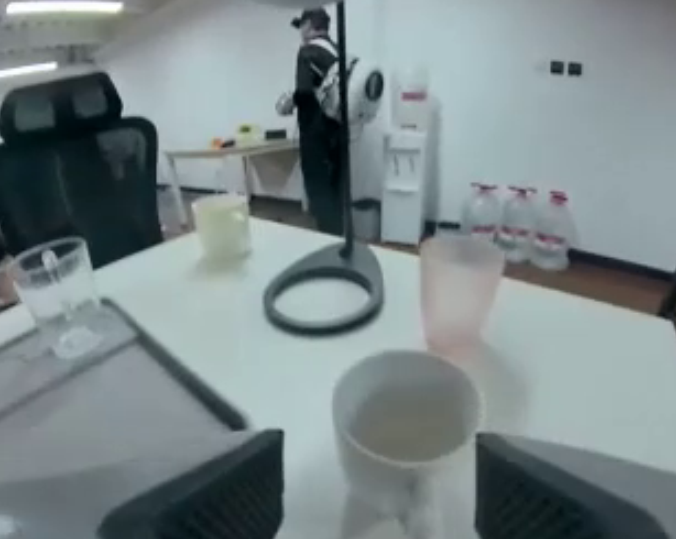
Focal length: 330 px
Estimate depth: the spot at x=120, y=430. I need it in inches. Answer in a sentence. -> In this image, the depth of the spot at x=120, y=430 is roughly 8.8 in.
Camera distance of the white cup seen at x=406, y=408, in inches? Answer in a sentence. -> The depth of the white cup seen at x=406, y=408 is 7.7 in.
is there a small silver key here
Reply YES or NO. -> NO
